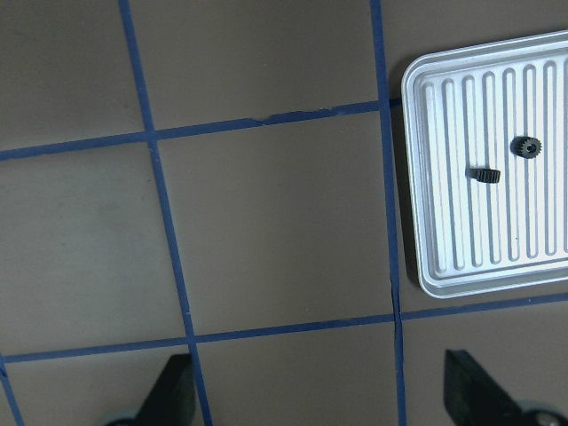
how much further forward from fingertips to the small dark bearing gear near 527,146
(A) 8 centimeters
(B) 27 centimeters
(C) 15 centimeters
(B) 27 centimeters
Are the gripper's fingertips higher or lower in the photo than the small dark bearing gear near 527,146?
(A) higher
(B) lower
(B) lower
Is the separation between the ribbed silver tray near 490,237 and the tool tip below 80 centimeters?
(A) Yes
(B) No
(A) Yes
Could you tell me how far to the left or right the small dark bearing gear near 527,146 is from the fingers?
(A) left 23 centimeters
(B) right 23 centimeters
(B) right 23 centimeters
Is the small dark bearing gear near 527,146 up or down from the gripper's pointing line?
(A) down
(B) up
(B) up
